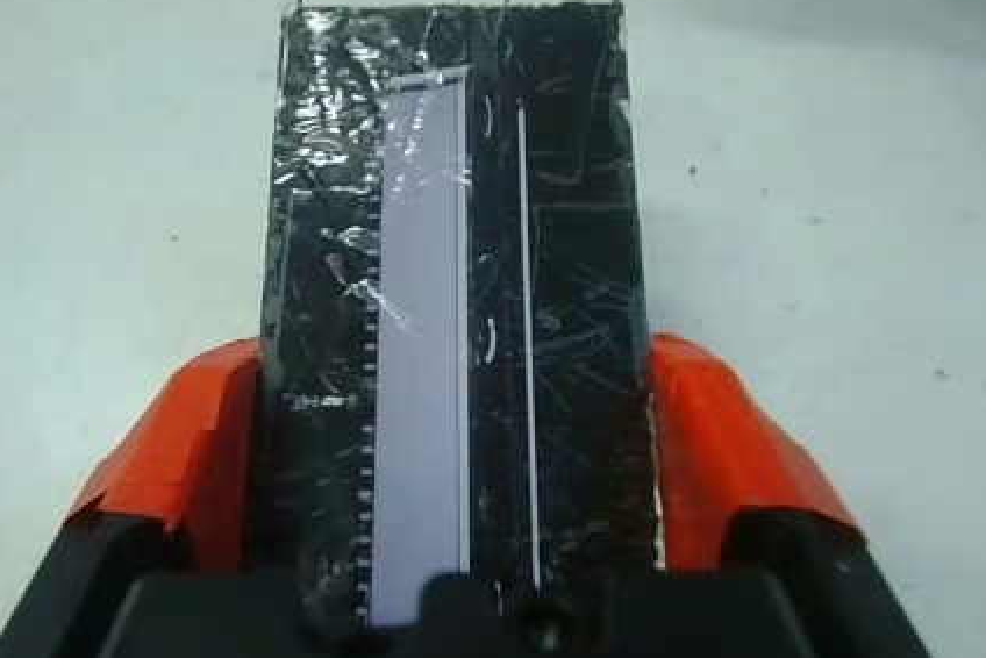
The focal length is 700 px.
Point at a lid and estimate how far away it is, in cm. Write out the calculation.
Pixel: (454, 335)
Opposite edges: (263, 317), (644, 310)
Span in pixels = √((644 - 263)² + (317 - 310)²) = 381 px
Physical span ≈ 6.4 cm
Distance = focal length × physical span / span in pixels = 700 × 6.4 / 381 = 11.8 cm
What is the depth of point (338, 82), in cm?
13.0
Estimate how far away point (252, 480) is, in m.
0.11
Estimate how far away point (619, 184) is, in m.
0.12
